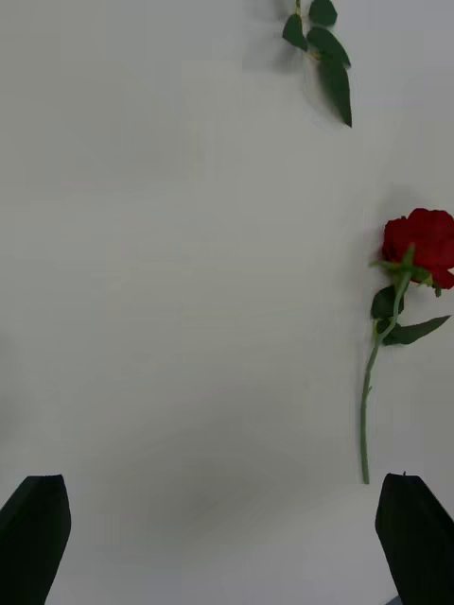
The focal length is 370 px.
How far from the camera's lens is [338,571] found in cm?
40.3

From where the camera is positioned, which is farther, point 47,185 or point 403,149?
point 403,149

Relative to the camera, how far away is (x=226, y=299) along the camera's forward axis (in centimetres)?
34.2

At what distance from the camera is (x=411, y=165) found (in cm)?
44.1

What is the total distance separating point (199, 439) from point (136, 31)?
35.3 centimetres

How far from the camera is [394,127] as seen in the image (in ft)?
1.405

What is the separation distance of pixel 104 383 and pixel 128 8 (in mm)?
308

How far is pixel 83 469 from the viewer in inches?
11.50

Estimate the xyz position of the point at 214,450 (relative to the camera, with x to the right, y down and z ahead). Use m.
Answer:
(-0.010, 0.135, 0.339)

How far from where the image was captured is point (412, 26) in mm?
439

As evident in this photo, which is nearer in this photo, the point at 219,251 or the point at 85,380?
the point at 85,380

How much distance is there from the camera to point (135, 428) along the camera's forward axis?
309 mm

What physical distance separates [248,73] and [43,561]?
1.271ft

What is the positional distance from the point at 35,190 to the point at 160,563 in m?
0.326

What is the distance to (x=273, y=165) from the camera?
1.183ft

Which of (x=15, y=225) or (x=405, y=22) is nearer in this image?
(x=15, y=225)

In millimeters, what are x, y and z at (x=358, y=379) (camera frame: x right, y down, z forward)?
(148, 85, 410)
